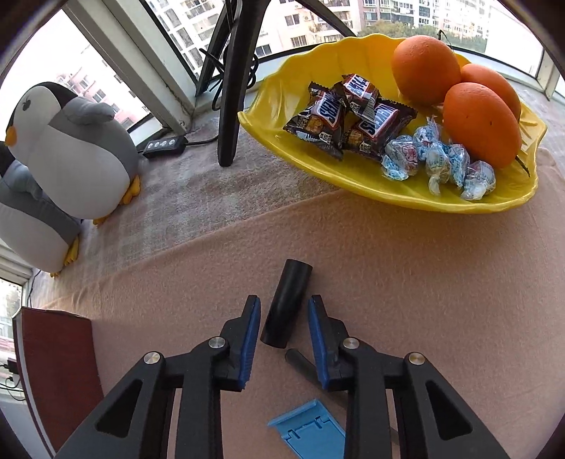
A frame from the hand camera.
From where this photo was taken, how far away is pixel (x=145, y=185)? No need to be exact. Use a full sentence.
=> The distance between the lens and pixel (x=145, y=185) is 21 centimetres.
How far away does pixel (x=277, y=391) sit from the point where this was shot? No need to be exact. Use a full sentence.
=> As far as I can tell, pixel (x=277, y=391) is 12 centimetres from the camera.
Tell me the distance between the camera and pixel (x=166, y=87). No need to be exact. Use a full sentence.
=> As far as I can tell, pixel (x=166, y=87) is 17 centimetres from the camera.
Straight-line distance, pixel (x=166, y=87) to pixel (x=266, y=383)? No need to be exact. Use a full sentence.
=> The segment joining pixel (x=166, y=87) and pixel (x=266, y=383) has a length of 29 centimetres.
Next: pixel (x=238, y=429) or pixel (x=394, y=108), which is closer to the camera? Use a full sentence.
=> Between pixel (x=238, y=429) and pixel (x=394, y=108), the one more in the foreground is pixel (x=238, y=429).
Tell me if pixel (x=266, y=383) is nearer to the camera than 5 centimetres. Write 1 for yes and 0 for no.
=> 0
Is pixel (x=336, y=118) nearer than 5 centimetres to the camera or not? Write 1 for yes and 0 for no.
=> 0
